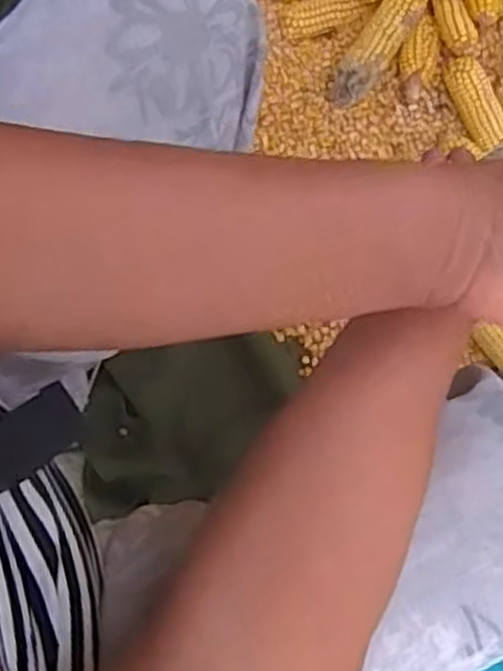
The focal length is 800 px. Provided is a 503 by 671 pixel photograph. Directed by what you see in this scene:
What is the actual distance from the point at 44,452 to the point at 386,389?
0.174 metres

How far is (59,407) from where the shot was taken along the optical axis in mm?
431

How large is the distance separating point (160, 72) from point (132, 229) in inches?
6.70

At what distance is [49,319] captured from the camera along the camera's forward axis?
302 mm

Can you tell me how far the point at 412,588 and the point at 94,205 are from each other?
21.5cm

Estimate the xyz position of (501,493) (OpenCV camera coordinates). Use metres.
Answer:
(0.112, 0.070, 0.359)

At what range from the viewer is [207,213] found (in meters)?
0.299

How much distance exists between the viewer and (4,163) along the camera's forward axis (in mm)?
288

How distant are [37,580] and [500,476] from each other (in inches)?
8.28

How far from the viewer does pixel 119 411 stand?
86.8 centimetres

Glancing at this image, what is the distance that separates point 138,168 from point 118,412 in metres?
0.593

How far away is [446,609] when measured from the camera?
357 mm

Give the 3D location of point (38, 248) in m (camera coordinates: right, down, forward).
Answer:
(-0.075, -0.032, 0.293)

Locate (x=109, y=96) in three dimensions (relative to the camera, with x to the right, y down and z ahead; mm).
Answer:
(-76, -129, 426)

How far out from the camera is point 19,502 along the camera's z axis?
1.275 feet

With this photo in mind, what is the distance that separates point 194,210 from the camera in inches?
11.77

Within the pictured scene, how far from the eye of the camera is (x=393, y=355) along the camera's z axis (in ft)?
1.216

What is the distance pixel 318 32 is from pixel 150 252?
661mm
